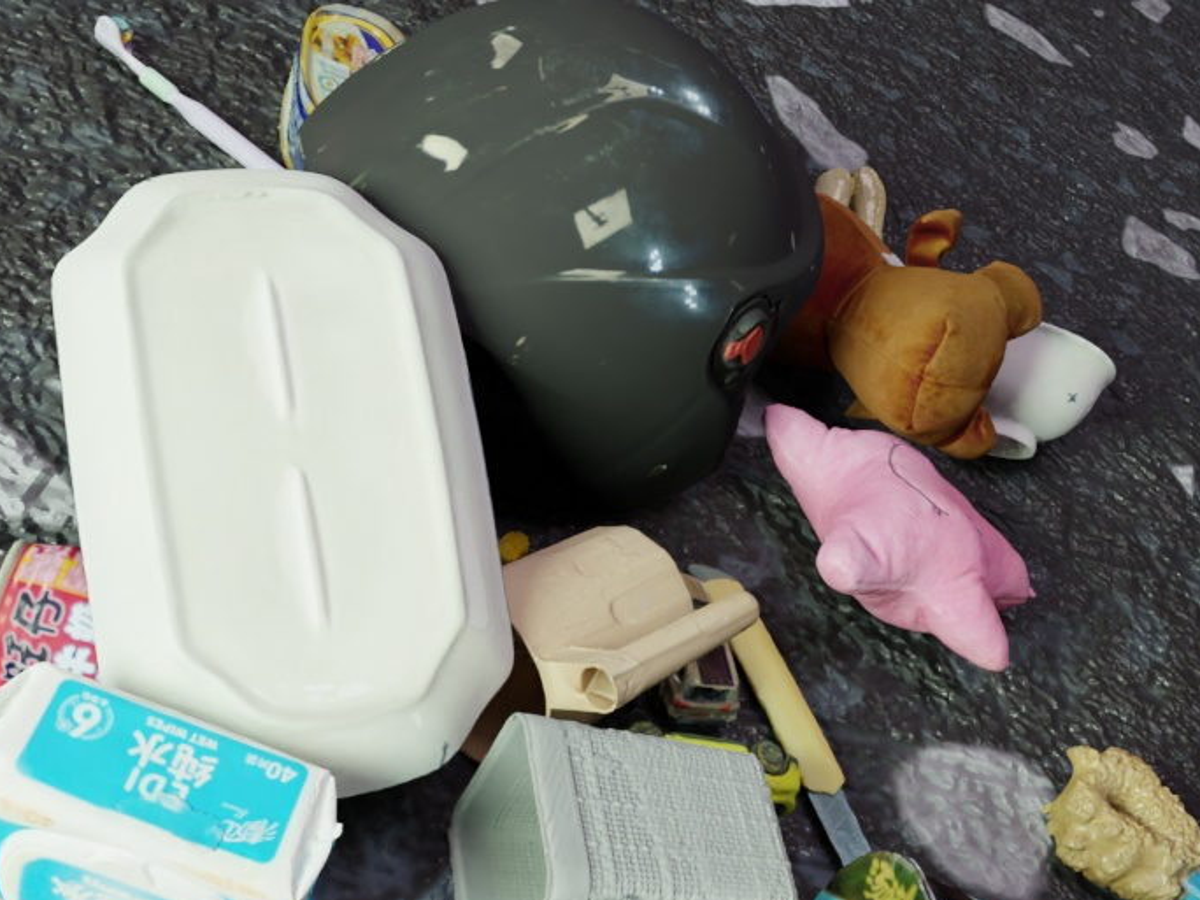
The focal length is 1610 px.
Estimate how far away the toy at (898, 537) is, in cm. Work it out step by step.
Opposite edges: (764, 417), (1032, 594)
Actual span ≈ 17.7 cm
Span in pixels = sqrt((1032 - 764)^2 + (594 - 417)^2) = 321 px
Distance = focal length * actual span / span in pixels = 1610 * 17.7 / 321 = 88.8 cm
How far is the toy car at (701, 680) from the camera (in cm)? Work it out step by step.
Opposite edges: (711, 574), (670, 729)
Actual span ≈ 7.9 cm
Span in pixels = sqrt((711 - 670)^2 + (729 - 574)^2) = 160 px
Distance = focal length * actual span / span in pixels = 1610 * 7.9 / 160 = 79.5 cm
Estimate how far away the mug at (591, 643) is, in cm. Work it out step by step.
Opposite edges: (463, 742), (757, 620)
Actual span ≈ 14.1 cm
Span in pixels = sqrt((757 - 463)^2 + (742 - 620)^2) = 318 px
Distance = focal length * actual span / span in pixels = 1610 * 14.1 / 318 = 71.4 cm
